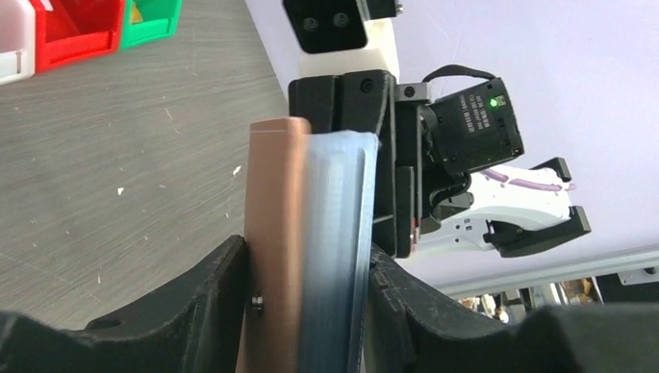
Let me know whether the spot at x=546, y=204 is farther from the camera than 20 cm.
Yep
Let me know whether the spot at x=3, y=172 is farther from the camera than 20 cm.
Yep
Let me know whether the spot at x=117, y=161 is farther from the camera than 30 cm.
Yep
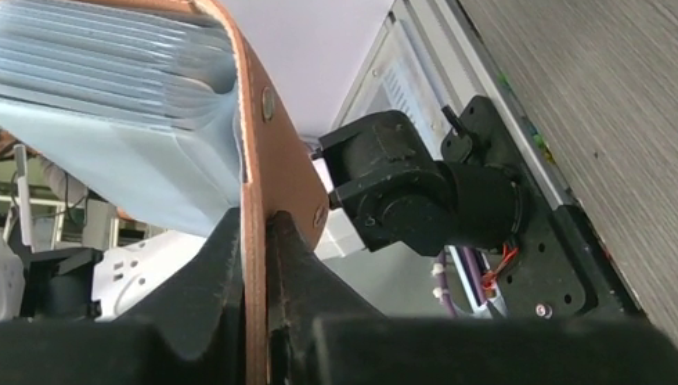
Let me know whether the spot at x=166, y=154 is farther from the camera than 20 cm.
Nope
Let me know whether the spot at x=179, y=107 is farther from the camera than 20 cm.
Nope
Let me know whether the spot at x=190, y=247 is farther from the camera than 90 cm.
Nope
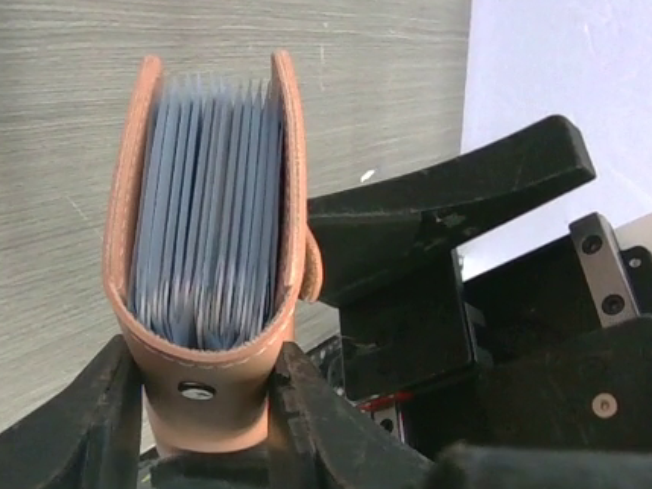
Let me know whether the spot at x=76, y=441 is farther from the camera than 3.7 cm.
Yep
Let me know whether the spot at x=604, y=429 is farther from the camera than 31 cm.
Nope
Let me know whether the spot at x=207, y=261 is farther from the camera than 20 cm.
Nope
